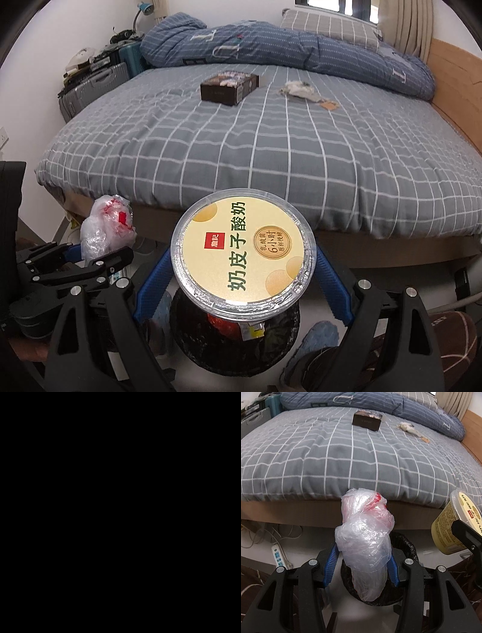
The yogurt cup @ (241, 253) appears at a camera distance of 4 inches.
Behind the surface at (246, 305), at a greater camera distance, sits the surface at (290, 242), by 1 inch.
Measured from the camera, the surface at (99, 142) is 12 inches away.
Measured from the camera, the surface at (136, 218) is 15 inches away.
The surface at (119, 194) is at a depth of 11 inches.
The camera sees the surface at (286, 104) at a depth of 15 inches.
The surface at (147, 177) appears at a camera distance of 10 inches.
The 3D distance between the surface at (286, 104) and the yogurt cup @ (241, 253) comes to 15 inches.
